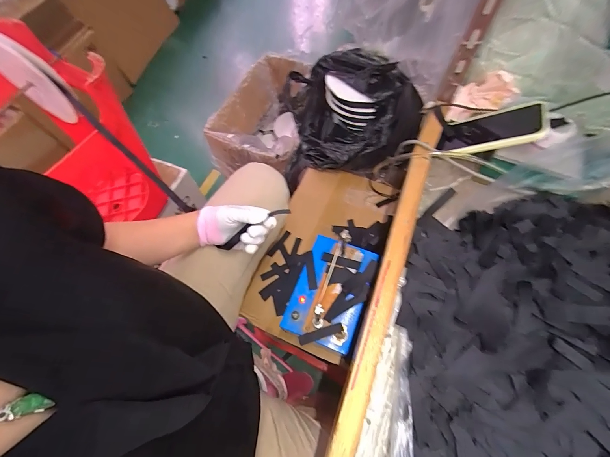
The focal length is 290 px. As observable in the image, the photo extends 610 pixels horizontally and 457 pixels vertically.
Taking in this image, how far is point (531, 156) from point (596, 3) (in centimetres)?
22.2

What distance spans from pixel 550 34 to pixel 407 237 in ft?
1.308

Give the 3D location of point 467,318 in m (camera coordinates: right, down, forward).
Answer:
(0.214, 0.119, 0.379)

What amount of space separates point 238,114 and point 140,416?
1.148m

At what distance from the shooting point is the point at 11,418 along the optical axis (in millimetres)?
144

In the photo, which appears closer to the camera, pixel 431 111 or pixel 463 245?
pixel 463 245

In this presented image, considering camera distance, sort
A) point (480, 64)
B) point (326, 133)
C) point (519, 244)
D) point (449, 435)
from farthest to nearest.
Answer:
point (326, 133) > point (480, 64) > point (519, 244) > point (449, 435)

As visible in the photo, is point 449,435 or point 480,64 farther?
point 480,64

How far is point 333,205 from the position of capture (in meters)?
0.701

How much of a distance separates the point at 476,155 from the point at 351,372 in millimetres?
386

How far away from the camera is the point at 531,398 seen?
0.333 metres

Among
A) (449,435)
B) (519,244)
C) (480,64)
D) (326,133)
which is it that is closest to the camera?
(449,435)

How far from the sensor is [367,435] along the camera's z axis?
34.2cm

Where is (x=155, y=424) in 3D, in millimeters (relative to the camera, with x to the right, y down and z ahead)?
(-104, 137, 201)

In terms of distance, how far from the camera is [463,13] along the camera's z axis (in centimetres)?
55.8

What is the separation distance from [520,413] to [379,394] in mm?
156

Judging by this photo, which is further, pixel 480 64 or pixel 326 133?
pixel 326 133

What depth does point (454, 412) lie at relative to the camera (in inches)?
13.23

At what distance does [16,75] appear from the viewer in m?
0.629

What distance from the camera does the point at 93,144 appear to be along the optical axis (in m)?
0.929

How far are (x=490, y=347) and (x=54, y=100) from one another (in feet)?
3.149

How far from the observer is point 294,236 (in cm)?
66.7

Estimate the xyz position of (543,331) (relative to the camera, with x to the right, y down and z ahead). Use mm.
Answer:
(299, 129, 362)
